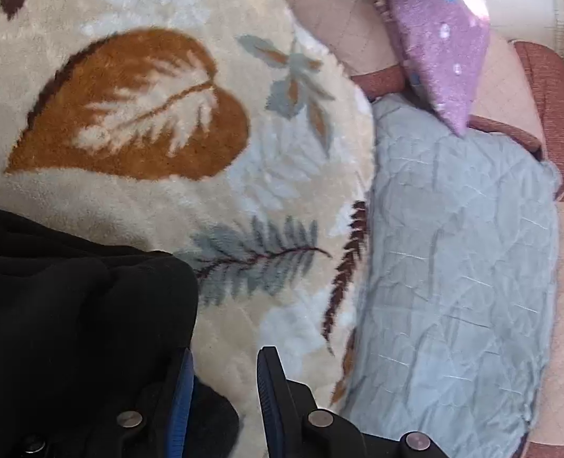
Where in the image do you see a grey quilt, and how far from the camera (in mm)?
(451,270), 394 mm

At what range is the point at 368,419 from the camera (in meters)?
0.363

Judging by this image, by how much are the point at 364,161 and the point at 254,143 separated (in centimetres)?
24.1

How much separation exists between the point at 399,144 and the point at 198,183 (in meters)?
0.346

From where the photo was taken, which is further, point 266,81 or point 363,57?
point 363,57

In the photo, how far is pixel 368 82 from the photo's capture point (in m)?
0.456

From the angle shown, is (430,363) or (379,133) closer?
(430,363)

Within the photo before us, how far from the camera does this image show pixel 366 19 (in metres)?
0.335

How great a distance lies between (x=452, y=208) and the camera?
41.2cm

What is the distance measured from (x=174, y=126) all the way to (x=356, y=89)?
1.147 ft

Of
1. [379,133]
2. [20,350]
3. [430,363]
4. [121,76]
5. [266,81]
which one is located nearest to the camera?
[20,350]

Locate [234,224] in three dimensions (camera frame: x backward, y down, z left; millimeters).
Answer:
(-222, -3, 33)

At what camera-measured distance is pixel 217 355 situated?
8.10 inches

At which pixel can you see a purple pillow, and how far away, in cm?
(441, 48), 34.8 cm

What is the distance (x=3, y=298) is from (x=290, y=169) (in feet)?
0.801

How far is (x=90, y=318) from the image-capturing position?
0.322ft

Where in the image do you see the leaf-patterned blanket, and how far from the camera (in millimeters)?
(134, 101), 158 millimeters

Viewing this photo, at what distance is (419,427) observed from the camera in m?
0.342

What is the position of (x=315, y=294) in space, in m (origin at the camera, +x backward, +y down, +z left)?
(-0.319, 0.064, -0.034)

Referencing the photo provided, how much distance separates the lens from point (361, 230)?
16.73 inches
